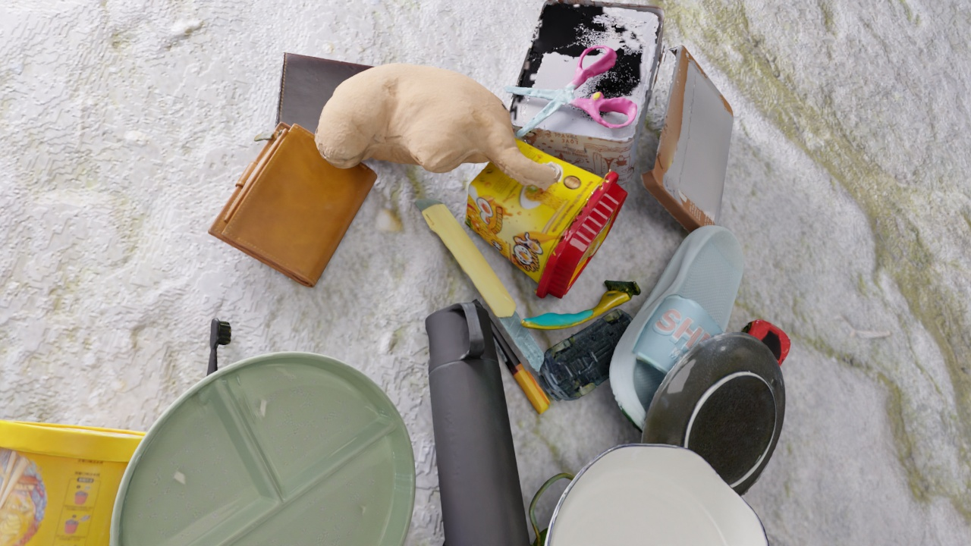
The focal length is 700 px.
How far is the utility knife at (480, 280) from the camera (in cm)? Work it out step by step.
Edges: (426, 199), (542, 363)
Physical span across the line of sight ≈ 19.0 cm
Span in pixels = √((542 − 426)² + (363 − 199)²) = 201 px
Depth = focal length × physical span / span in pixels = 700 × 19.0 / 201 = 66.2 cm
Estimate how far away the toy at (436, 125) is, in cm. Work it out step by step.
Edges: (315, 142), (559, 168)
Physical span across the line of sight ≈ 22.2 cm
Span in pixels = √((559 − 315)² + (168 − 142)²) = 245 px
Depth = focal length × physical span / span in pixels = 700 × 22.2 / 245 = 63.4 cm
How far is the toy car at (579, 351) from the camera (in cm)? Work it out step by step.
Edges: (538, 376), (631, 319)
Physical span across the line of sight ≈ 10.4 cm
Span in pixels = √((631 − 538)² + (376 − 319)²) = 109 px
Depth = focal length × physical span / span in pixels = 700 × 10.4 / 109 = 66.8 cm
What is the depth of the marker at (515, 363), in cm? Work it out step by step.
Edges: (490, 324), (548, 408)
Physical span across the line of sight ≈ 9.6 cm
Span in pixels = √((548 − 490)² + (408 − 324)²) = 102 px
Depth = focal length × physical span / span in pixels = 700 × 9.6 / 102 = 65.9 cm
